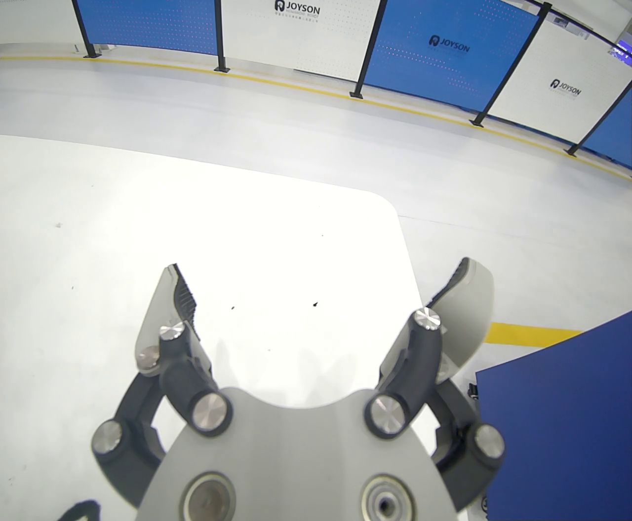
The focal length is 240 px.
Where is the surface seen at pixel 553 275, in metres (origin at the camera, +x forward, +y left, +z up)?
(1.294, -1.504, -0.147)

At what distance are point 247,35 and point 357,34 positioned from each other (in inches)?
40.81

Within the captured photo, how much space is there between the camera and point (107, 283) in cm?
25.5

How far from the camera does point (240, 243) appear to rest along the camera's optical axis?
316 mm

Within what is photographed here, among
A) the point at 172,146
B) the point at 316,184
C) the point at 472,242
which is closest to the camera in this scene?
the point at 316,184

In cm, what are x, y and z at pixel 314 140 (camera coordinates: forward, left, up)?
(178.0, -8.5, 83.3)

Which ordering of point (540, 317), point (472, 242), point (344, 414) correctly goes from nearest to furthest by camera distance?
1. point (344, 414)
2. point (540, 317)
3. point (472, 242)

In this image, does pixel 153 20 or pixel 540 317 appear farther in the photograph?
pixel 153 20

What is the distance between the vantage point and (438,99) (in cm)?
245.1

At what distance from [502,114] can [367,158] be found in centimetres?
218.6

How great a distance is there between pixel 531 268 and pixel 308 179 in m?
1.44

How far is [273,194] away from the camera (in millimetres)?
387

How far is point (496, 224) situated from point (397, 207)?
72.1 centimetres

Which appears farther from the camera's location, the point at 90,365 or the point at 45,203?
the point at 45,203

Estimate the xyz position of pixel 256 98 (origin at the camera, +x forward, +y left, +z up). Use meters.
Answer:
(2.077, 0.408, 1.350)

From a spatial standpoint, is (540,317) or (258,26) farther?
(258,26)

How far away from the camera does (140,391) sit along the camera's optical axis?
7.5 centimetres

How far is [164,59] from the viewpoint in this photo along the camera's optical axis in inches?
93.67

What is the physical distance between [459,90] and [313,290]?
3.19 meters

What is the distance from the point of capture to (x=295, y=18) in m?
2.03

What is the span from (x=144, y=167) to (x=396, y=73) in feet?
9.21

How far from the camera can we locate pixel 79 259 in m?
0.27

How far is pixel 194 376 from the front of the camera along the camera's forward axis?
0.07m
